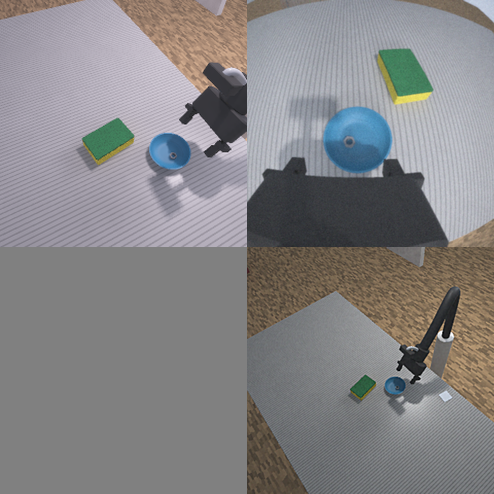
Which one is less deep in the scene, the sponge at <404, 76> or the surface at <365, 11>? the sponge at <404, 76>
How far off is the surface at <485, 119> from the sponge at <404, 76>? Measure in cm. Roughly is fine. 23 cm
Depth of the nut at <349, 138> from the viewer? Measure in cm. Roughly is fine. 22 cm
What's the distance to the bowl at <364, 135> from the camera position? Measure in cm. Roughly is fine. 23 cm
The surface at <476, 39> — depth? Measure in cm. Roughly is fine. 42 cm
Let me know the depth of the surface at <279, 159>. Measure in cm. Roughly is fine. 20 cm
